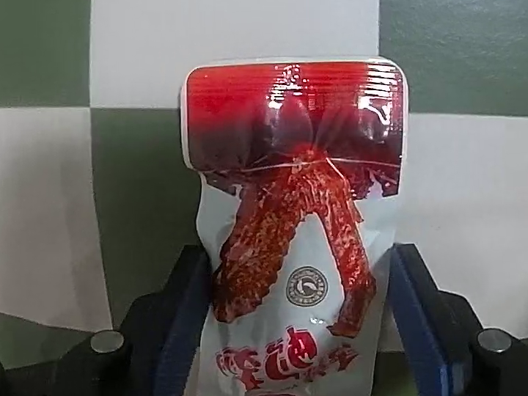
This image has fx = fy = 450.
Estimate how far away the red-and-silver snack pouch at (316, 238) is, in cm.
12.4
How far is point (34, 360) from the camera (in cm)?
14.9
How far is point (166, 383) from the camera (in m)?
0.07
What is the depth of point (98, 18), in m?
0.13
